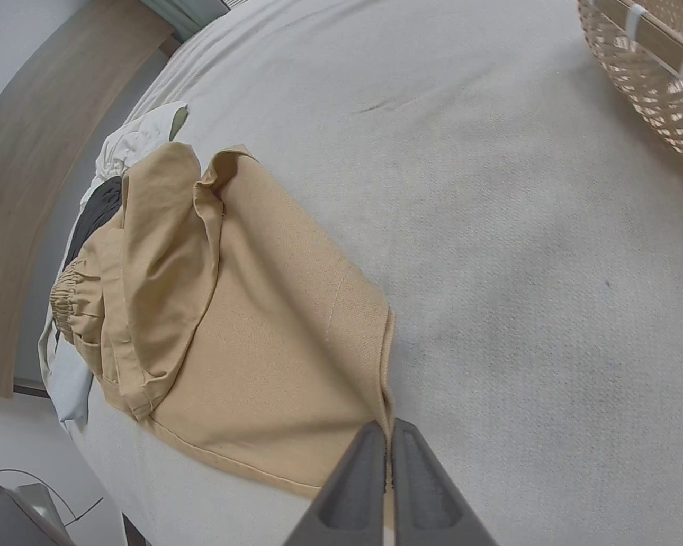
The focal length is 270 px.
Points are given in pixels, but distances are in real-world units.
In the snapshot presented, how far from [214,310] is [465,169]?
199 millimetres

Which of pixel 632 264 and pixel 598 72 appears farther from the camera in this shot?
pixel 598 72

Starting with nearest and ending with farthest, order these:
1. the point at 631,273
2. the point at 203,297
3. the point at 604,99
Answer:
the point at 631,273 → the point at 604,99 → the point at 203,297

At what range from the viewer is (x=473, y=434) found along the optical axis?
104mm

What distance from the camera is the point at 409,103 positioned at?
0.18 metres

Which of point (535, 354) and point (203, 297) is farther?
point (203, 297)

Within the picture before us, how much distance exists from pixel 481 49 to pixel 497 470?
0.29m

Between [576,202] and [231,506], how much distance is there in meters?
0.29

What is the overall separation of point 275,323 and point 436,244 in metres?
0.10

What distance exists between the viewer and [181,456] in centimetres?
19.2

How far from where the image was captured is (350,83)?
0.744 ft

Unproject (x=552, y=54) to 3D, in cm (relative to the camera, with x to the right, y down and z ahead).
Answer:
(15.4, -17.2, 13.7)

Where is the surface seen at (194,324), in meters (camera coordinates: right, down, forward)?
(-0.116, 0.039, 0.204)

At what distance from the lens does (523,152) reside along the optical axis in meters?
0.13

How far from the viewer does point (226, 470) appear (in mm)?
161

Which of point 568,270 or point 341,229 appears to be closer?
point 568,270

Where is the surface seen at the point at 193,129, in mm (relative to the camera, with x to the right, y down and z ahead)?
(-238, -222, 385)

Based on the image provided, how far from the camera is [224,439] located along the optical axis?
16.1cm

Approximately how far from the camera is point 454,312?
4.93 inches

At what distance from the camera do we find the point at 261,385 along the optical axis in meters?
0.16

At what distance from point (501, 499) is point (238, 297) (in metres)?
0.20

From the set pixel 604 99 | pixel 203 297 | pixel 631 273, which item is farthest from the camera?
pixel 203 297

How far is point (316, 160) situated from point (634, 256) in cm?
21.7
